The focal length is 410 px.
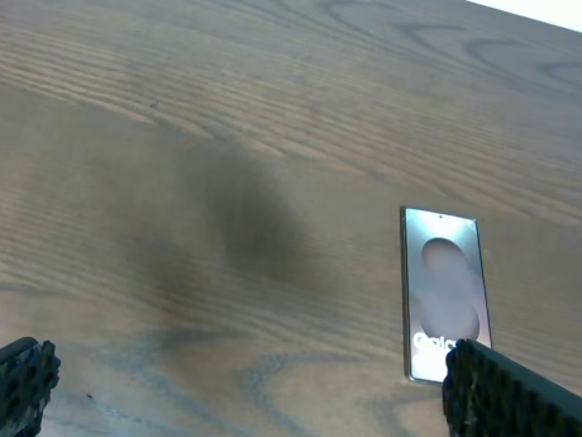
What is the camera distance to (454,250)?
416mm

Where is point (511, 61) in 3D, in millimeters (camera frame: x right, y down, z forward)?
(292, -209, 575)

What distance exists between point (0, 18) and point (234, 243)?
355 millimetres

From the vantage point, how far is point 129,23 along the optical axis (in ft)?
1.47

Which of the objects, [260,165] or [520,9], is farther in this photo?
[520,9]

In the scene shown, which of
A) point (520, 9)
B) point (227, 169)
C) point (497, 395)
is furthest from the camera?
point (520, 9)

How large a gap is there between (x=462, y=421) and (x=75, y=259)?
1.029ft

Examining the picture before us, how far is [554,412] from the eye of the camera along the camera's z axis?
0.07 metres

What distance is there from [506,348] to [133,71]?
1.477ft

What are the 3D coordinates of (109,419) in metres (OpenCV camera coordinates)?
(-0.130, 0.144, 0.281)

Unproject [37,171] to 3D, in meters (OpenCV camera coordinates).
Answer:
(-0.227, -0.042, 0.346)

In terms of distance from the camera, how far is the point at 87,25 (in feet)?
1.42

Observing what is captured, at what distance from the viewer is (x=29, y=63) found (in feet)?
1.29

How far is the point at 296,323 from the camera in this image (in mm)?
346

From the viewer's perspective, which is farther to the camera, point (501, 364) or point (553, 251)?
point (553, 251)

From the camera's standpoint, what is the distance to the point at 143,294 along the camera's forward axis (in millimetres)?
324

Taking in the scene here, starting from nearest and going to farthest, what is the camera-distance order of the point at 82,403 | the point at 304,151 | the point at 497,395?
the point at 497,395 → the point at 82,403 → the point at 304,151

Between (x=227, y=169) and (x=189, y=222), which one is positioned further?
(x=227, y=169)

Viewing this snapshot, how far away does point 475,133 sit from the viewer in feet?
1.63

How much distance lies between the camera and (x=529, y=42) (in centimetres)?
60.2

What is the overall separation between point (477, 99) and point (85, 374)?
20.32 inches

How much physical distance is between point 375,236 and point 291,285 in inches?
3.89

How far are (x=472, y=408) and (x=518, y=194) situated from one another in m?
0.44
